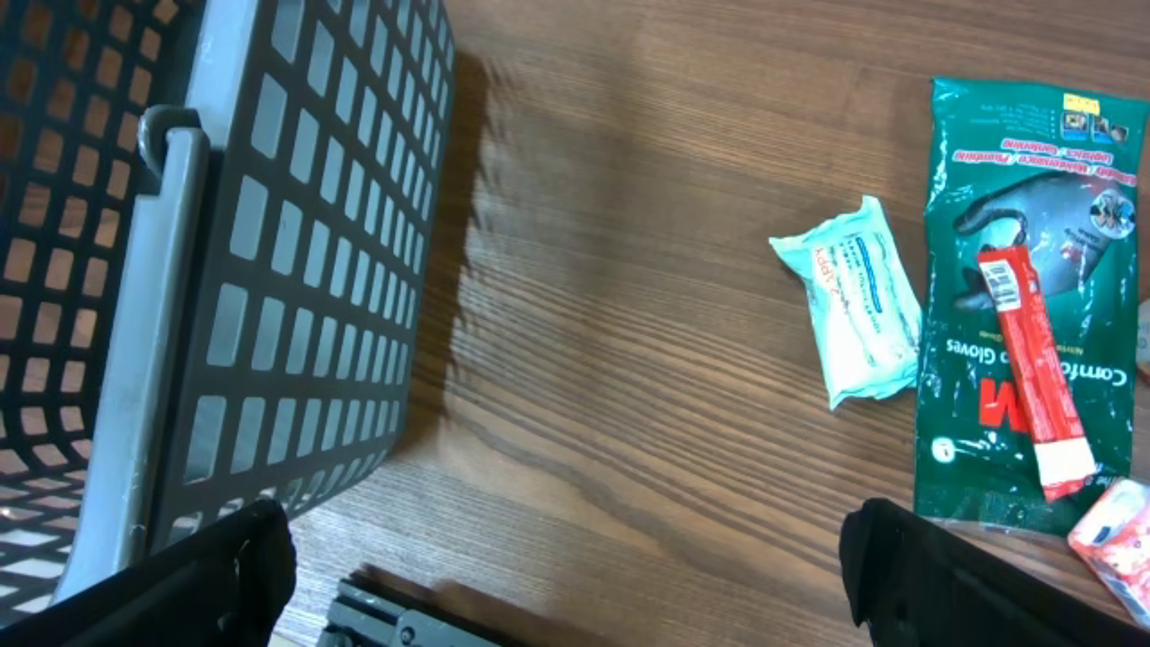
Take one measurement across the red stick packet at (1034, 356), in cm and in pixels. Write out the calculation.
Physical span ≈ 15.2 cm
Opposite edges: (1004, 248), (1073, 491)
Apparent span = √((1073 − 1004)² + (491 − 248)²) = 253 px
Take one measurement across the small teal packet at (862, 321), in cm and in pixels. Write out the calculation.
Physical span ≈ 11.4 cm
Opposite edges: (826, 224), (889, 394)
Apparent span = √((889 − 826)² + (394 − 224)²) = 181 px
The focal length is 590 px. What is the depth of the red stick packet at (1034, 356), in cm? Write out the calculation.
Distance from the camera = focal length × physical span ÷ apparent span = 590 × 15.2 ÷ 253 = 35.4 cm
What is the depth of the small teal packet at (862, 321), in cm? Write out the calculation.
Distance from the camera = focal length × physical span ÷ apparent span = 590 × 11.4 ÷ 181 = 37.2 cm
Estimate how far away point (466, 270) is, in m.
0.433
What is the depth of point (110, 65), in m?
0.402
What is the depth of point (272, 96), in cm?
19.2
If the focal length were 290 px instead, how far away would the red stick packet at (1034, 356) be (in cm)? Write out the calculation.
Distance from the camera = focal length × physical span ÷ apparent span = 290 × 15.2 ÷ 253 = 17.4 cm
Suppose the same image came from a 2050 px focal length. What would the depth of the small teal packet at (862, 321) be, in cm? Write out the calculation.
Distance from the camera = focal length × physical span ÷ apparent span = 2050 × 11.4 ÷ 181 = 129.1 cm
